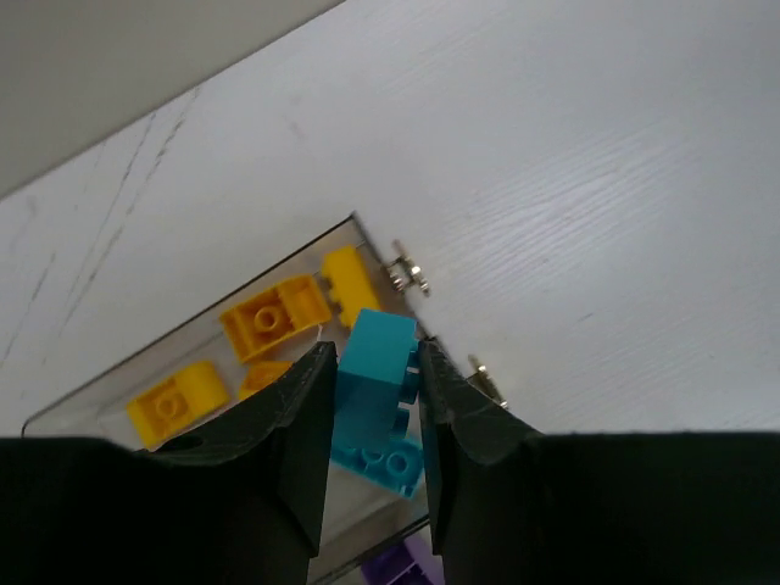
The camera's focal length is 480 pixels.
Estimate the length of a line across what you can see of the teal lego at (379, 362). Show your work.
True size ≈ 4.3 cm
Endpoints: (371, 448), (384, 313)
Size in the image = √((384 − 371)² + (448 − 313)²) = 136 px
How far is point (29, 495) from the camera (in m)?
0.031
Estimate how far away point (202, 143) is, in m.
0.333
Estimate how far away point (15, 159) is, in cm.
31.9
